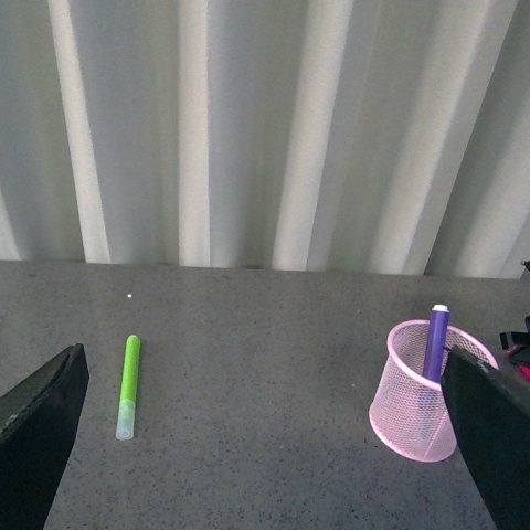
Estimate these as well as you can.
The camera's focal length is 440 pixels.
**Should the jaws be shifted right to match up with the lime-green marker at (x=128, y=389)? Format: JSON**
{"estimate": false}

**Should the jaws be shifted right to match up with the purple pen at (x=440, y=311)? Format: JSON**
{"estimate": true}

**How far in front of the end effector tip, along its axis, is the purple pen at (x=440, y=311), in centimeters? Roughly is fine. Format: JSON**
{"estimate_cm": 25}

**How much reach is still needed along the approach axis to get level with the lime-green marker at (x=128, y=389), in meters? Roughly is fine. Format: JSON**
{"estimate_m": 0.25}

